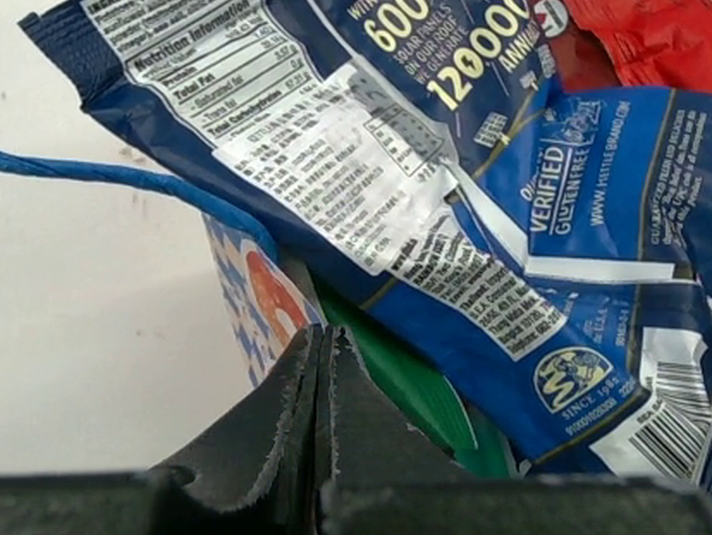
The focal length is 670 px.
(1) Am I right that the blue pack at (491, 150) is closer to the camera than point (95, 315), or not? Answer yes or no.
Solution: Yes.
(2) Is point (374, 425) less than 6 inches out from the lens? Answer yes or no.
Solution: Yes.
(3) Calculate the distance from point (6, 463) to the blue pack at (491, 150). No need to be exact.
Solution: 13 inches.
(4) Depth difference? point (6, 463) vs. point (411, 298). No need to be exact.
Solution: 8 inches.
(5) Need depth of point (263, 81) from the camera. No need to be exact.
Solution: 7 inches.
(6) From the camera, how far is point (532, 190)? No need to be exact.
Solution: 8 inches.
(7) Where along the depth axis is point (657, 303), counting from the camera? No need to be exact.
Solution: 7 inches.
